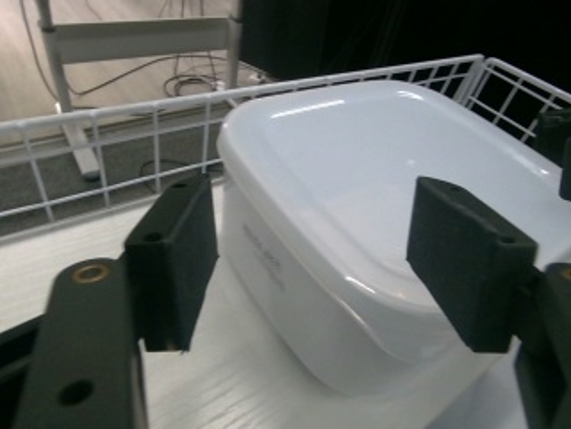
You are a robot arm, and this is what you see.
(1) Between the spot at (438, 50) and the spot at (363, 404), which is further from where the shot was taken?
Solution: the spot at (438, 50)
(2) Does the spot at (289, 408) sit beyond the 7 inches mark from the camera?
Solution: yes
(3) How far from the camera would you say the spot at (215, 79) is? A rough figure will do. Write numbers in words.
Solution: eighty inches
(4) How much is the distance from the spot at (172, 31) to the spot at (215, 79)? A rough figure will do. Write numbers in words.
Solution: twenty-five inches
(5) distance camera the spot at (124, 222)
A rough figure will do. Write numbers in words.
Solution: seventeen inches
